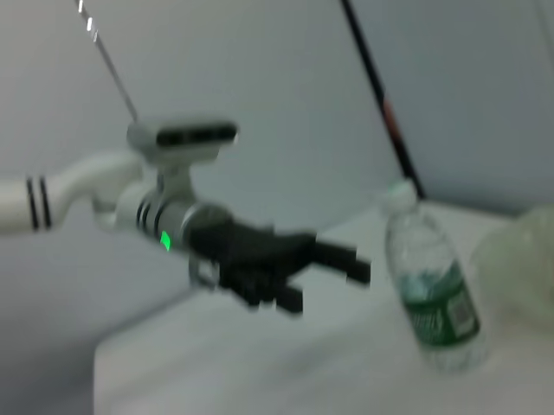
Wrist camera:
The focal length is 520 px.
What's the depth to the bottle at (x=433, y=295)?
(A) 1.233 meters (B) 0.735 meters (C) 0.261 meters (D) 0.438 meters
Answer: D
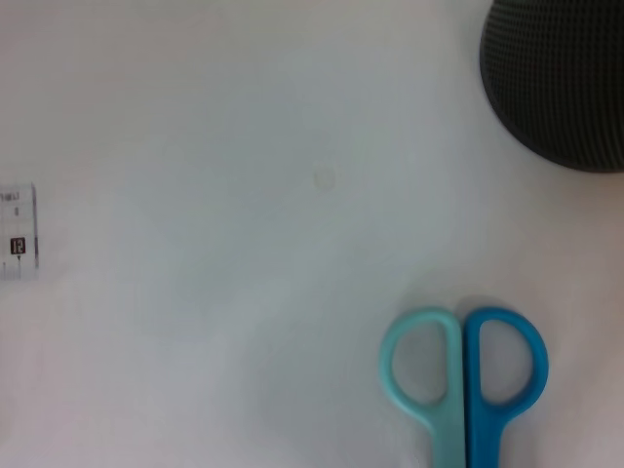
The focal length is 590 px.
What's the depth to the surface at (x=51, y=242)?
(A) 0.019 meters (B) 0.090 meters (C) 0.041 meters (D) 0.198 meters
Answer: D
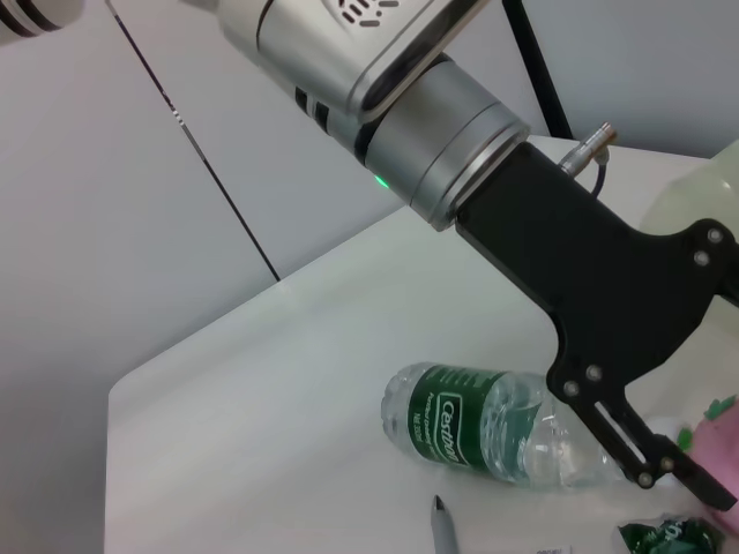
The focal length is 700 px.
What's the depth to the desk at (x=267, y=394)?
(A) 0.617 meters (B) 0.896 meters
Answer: A
